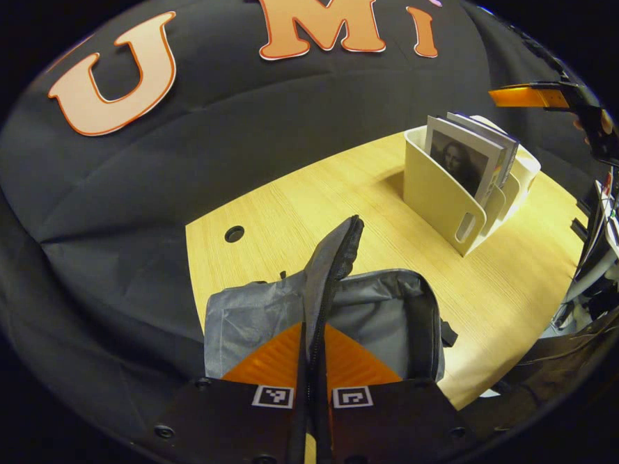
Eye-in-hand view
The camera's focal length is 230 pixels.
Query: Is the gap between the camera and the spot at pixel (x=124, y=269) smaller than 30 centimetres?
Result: No
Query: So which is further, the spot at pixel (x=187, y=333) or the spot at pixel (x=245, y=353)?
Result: It would be the spot at pixel (x=187, y=333).
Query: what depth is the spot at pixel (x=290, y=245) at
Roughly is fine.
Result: Close to 49 centimetres.
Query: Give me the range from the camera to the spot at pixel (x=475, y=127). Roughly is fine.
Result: About 29 centimetres from the camera.
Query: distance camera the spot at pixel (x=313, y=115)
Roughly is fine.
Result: About 53 centimetres from the camera.
